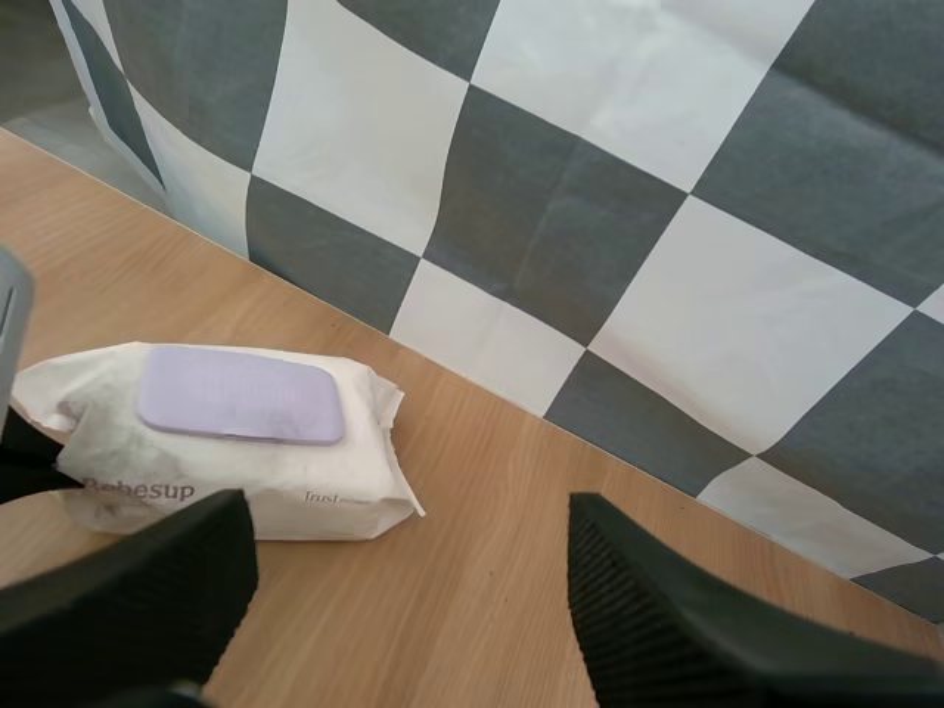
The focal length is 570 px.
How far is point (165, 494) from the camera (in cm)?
29.4
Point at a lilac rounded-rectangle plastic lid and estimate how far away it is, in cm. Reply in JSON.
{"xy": [198, 391], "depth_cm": 31.7}
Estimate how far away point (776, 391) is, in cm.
41.1
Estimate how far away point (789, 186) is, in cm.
33.7
